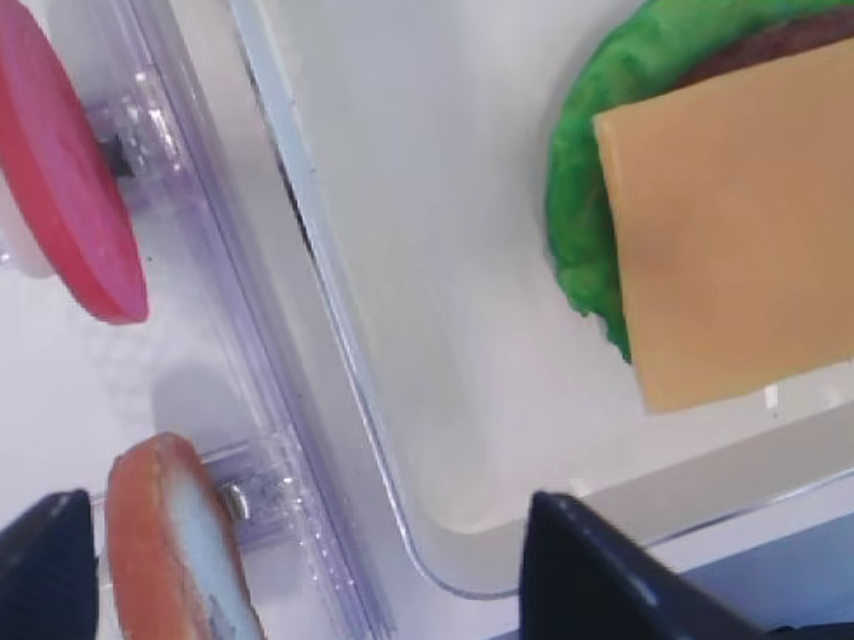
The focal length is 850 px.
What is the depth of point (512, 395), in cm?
28.3
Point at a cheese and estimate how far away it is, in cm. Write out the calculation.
Pixel: (733, 167)
Edge pixels: (725, 75), (774, 382)
Apparent size = sqrt((774 - 725)^2 + (382 - 75)^2) = 311 px
Real size ≈ 8.3 cm
Depth = focal length * real size / apparent size = 850 * 8.3 / 311 = 22.7 cm
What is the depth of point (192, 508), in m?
0.221
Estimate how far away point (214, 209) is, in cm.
25.3
